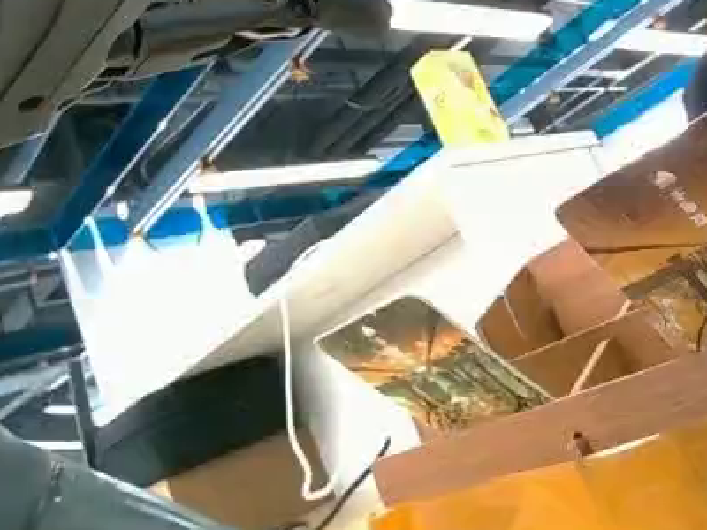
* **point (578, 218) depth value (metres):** 0.16
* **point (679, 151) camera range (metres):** 0.13
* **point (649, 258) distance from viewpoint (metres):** 0.15
